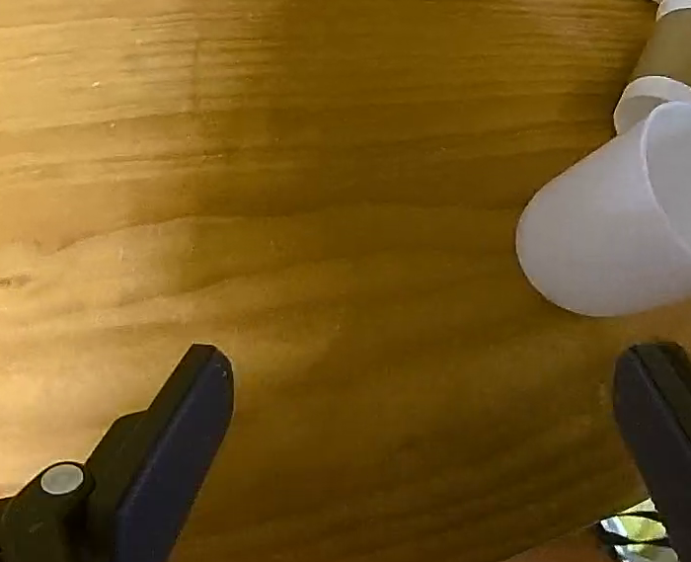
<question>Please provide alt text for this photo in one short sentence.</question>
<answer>Two dark gripper fingers extend over a wooden surface with a cup at the right edge.</answer>
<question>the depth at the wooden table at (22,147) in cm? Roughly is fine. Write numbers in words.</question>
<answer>Twenty centimetres.</answer>
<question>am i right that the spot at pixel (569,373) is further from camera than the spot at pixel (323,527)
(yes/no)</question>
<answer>Yes.</answer>
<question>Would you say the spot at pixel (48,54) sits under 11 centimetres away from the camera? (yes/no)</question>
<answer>No.</answer>
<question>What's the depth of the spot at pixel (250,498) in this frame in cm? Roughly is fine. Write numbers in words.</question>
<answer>Twenty centimetres.</answer>
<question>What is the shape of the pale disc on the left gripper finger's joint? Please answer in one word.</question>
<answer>Round</answer>
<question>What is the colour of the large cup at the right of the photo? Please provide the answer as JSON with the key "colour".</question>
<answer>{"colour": "white"}</answer>
